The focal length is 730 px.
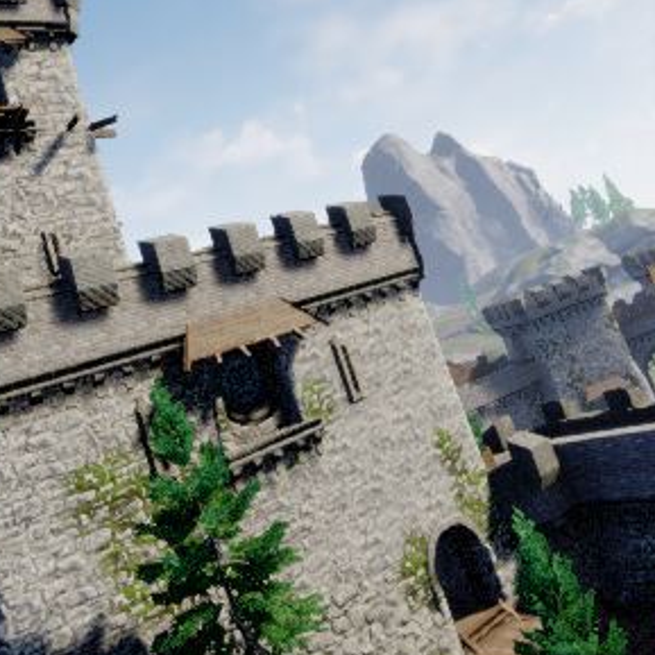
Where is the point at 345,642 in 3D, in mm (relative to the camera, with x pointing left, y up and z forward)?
(-603, -10155, 27172)

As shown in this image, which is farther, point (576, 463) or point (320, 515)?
point (576, 463)

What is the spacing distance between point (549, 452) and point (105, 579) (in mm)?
18952

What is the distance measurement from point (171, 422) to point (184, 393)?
14.7ft

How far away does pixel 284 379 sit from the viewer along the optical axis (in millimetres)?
28680

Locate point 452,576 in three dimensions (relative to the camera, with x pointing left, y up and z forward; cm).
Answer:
(-540, -1034, 3449)

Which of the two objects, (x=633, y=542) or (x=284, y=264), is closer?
(x=284, y=264)

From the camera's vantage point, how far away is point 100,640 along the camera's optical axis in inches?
919

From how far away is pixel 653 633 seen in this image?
31.0m

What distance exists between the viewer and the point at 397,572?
97.3 ft

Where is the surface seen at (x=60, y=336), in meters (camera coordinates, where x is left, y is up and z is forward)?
(8.56, -0.10, 23.79)

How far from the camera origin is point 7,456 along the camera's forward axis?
2275 cm

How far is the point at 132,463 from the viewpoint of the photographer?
2479cm

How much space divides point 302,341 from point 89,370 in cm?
854

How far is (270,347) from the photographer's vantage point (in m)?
28.5

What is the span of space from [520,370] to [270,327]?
2348 inches

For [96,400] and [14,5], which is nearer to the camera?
[96,400]

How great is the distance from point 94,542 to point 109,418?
360 centimetres

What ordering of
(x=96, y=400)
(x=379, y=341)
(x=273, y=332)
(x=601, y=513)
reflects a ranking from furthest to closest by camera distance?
(x=601, y=513) > (x=379, y=341) > (x=273, y=332) > (x=96, y=400)

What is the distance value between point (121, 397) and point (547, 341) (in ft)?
212

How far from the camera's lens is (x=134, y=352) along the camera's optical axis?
25.2 meters

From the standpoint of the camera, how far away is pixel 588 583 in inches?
1265

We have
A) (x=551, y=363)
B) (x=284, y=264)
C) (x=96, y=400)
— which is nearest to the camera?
(x=96, y=400)
